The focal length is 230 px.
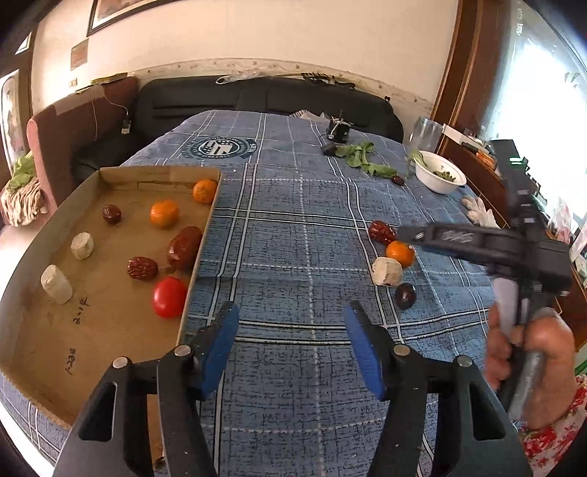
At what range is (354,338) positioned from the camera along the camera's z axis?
9.7cm

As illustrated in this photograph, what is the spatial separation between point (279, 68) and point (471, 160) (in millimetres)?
1300

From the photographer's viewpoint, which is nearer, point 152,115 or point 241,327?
point 241,327

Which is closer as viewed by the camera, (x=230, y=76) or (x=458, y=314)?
(x=458, y=314)

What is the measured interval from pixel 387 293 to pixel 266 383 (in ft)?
0.494

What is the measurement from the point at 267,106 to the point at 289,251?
1256mm

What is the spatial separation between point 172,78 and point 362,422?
1868 mm

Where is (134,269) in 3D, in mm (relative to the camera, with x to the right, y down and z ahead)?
(-136, 20, 161)

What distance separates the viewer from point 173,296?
146 millimetres

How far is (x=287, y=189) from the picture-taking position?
12.64 inches

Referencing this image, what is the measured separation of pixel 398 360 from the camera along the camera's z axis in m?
0.067

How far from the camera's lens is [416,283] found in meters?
0.235

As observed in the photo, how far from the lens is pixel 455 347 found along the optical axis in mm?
175

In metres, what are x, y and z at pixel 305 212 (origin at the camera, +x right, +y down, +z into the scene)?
(0.018, -0.045, 0.296)

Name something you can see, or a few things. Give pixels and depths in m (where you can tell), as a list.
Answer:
- glass jar (426,132)
- orange (401,253): 0.234 m
- tomato (169,297): 0.145 m
- cardboard tray (200,235)

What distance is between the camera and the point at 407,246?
237 millimetres

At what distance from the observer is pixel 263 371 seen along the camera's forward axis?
14.7 centimetres

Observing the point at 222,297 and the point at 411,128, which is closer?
the point at 222,297
